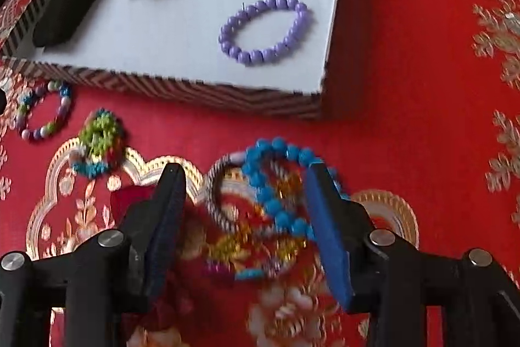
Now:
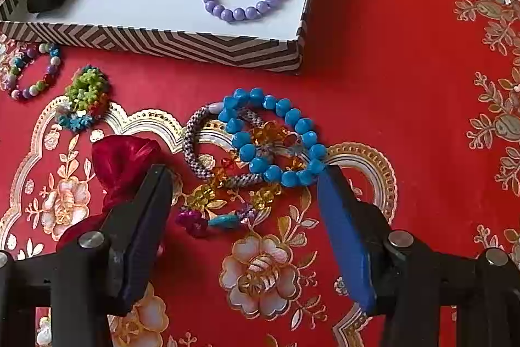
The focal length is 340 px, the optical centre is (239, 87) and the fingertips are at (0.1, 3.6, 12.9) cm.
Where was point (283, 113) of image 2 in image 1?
[306, 163]
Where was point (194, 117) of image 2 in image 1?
[215, 167]
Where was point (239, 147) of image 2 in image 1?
[264, 202]
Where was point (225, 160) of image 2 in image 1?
[250, 214]
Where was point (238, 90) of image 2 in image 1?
[260, 140]
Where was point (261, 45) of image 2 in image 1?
[283, 96]
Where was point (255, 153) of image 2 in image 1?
[280, 206]
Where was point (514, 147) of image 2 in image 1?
out of view
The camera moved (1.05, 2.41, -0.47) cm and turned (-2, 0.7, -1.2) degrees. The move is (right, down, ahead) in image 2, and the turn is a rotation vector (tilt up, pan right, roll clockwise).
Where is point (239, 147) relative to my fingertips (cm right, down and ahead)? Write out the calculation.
Match in image 1: (264, 202)
Lens distortion: too large to triangulate
Depth ≈ 18.9 cm
Right of the camera = (x − centre x) × depth / focal length = (239 − 239) × 18.9 / 340 = 0.0 cm
Down from the camera = (y − centre y) × depth / focal length = (147 − 87) × 18.9 / 340 = 3.3 cm
Offset = (right, down, depth) − fingertips = (0.0, 3.3, 18.9) − (0.1, 3.6, 12.9) = (-0.1, -0.3, 6.0) cm
If I closed now, would that point be between the fingertips? no
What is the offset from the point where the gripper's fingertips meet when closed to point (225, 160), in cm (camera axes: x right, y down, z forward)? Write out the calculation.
Match in image 1: (250, 214)
Lens distortion: too large to triangulate
Depth ≈ 20.2 cm
Right of the camera = (x − centre x) × depth / focal length = (225 − 239) × 20.2 / 340 = -0.8 cm
Down from the camera = (y − centre y) × depth / focal length = (160 − 87) × 20.2 / 340 = 4.3 cm
Offset = (right, down, depth) − fingertips = (-0.8, 4.3, 20.2) − (0.1, 3.6, 12.9) = (-0.9, 0.7, 7.3) cm
If I closed now, would that point be between the fingertips? no
